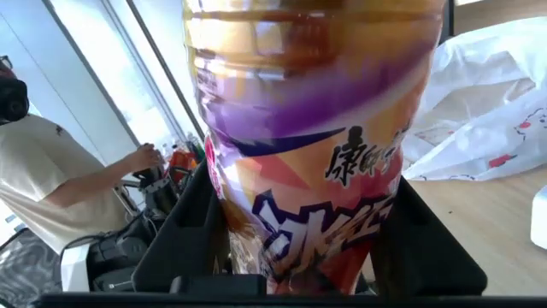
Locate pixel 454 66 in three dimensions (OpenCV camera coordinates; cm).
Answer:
(36.5, -17.5, 55.3)

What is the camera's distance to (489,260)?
27.1cm

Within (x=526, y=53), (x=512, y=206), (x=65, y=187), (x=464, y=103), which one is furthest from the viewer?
(x=65, y=187)

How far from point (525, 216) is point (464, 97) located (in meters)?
0.332

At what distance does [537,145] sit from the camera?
1.066 feet

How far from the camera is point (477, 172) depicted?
35.2 cm

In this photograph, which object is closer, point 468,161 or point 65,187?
point 468,161

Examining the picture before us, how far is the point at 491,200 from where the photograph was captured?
328mm

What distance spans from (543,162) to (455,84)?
0.930 ft

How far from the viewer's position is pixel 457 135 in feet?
1.186

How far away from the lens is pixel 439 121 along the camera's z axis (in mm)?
535

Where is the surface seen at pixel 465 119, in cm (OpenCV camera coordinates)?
(35.5, -6.3, 50.7)

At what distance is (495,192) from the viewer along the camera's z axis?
333 mm

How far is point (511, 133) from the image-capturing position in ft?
1.083

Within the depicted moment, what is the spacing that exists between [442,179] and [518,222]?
96 millimetres

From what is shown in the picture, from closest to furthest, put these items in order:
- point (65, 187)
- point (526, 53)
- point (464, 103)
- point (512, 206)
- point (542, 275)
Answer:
point (542, 275)
point (512, 206)
point (526, 53)
point (464, 103)
point (65, 187)

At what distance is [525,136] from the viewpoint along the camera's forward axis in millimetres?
328

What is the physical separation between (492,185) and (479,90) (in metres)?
0.282

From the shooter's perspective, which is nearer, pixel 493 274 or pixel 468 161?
pixel 493 274

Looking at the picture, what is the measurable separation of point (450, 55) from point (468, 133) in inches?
10.91

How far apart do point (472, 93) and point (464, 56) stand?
0.241 feet

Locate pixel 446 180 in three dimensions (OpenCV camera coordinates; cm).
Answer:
(24.5, 3.7, 38.9)

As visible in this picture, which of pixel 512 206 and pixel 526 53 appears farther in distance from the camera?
pixel 526 53
